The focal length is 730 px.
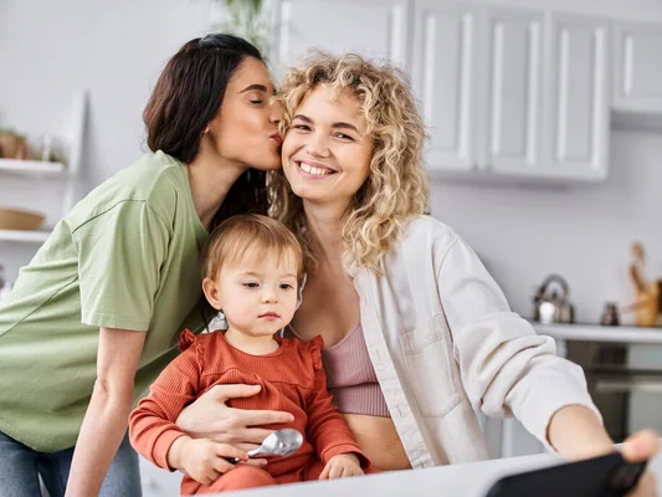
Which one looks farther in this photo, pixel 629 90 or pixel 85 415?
pixel 629 90

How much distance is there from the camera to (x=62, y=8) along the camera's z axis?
3.72 meters

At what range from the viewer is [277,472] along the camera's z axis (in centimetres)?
124

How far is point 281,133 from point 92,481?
785 mm

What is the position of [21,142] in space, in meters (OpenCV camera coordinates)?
(-1.47, -0.51, 3.47)

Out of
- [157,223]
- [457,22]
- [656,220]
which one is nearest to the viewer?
[157,223]

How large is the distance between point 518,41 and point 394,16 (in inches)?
26.0

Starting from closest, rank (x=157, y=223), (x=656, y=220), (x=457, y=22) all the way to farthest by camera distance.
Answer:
(x=157, y=223) < (x=457, y=22) < (x=656, y=220)

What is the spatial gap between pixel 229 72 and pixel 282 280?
0.49 meters

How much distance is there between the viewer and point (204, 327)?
1.61 m

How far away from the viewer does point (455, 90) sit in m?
3.60

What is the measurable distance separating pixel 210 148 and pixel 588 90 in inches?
109

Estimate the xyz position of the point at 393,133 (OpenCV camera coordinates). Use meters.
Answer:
(0.13, -0.24, 1.51)

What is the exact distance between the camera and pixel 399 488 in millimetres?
764

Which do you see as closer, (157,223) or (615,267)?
(157,223)

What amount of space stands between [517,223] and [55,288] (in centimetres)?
312

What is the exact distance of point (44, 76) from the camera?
3676mm

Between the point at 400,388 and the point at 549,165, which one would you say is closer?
the point at 400,388

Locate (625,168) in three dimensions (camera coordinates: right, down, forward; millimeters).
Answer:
(1682, -458, 4227)

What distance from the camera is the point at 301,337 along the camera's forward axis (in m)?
1.54

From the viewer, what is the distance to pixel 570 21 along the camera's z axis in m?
3.75

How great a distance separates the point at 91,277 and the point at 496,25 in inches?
115

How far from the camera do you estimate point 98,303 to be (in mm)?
1279
